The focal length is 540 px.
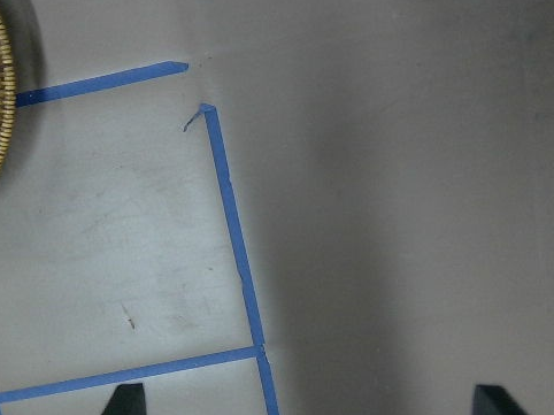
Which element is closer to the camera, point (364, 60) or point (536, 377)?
point (364, 60)

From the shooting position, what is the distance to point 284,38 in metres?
0.393

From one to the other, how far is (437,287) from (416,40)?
0.631 feet

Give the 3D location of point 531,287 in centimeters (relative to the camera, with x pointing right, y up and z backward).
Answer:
(20.6, -6.5, -43.9)

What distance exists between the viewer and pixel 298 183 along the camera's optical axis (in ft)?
1.365

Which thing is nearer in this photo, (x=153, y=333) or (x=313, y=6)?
(x=313, y=6)

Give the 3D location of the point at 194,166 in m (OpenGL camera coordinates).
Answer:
(-0.063, 0.032, -0.411)

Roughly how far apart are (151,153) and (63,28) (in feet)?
0.355

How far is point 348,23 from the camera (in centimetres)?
39.2

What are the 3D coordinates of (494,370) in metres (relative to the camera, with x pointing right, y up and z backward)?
(0.183, -0.138, -0.454)

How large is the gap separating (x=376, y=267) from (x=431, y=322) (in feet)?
0.221

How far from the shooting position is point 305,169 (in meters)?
0.414

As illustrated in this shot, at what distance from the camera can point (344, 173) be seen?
0.415m

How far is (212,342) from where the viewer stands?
1.451 feet

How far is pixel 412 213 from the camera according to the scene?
42.3cm

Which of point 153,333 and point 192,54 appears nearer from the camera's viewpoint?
point 192,54

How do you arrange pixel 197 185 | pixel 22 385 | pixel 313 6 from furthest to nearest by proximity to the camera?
pixel 22 385
pixel 197 185
pixel 313 6

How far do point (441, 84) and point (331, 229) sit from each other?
13.5cm

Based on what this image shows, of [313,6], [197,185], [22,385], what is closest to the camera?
[313,6]

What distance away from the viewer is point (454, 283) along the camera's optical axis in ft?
1.430

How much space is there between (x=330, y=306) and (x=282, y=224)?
79mm

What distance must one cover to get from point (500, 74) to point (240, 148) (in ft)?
0.653

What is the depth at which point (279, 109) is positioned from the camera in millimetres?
404
